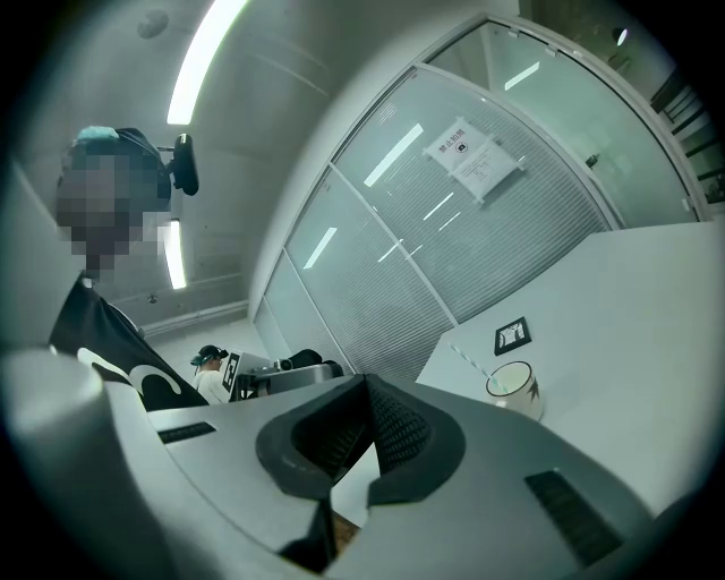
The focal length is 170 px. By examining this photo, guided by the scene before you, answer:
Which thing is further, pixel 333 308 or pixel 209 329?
pixel 209 329

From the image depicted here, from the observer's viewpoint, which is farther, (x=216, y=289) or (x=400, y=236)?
(x=216, y=289)

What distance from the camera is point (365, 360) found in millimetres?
1506

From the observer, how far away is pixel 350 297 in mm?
1459

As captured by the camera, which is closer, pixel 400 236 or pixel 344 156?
pixel 400 236

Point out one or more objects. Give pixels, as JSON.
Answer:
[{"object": "cup", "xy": [513, 390]}]

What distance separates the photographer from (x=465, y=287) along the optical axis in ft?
3.090

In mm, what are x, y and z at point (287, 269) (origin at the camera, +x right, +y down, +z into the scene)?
(-930, -238, 1948)

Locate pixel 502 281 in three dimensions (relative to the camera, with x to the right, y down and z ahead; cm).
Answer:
(77.4, -4.2, 81.2)

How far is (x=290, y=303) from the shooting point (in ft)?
6.662

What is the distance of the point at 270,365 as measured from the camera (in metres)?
0.223

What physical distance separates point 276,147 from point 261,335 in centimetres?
308.5

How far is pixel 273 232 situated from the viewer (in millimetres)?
2001

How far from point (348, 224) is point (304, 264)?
0.703 m

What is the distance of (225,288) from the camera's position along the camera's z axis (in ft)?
9.889

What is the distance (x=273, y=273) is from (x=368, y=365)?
170.5 centimetres

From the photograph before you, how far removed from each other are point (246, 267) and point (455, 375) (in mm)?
3344

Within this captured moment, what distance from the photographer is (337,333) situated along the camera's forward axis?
164.2 cm
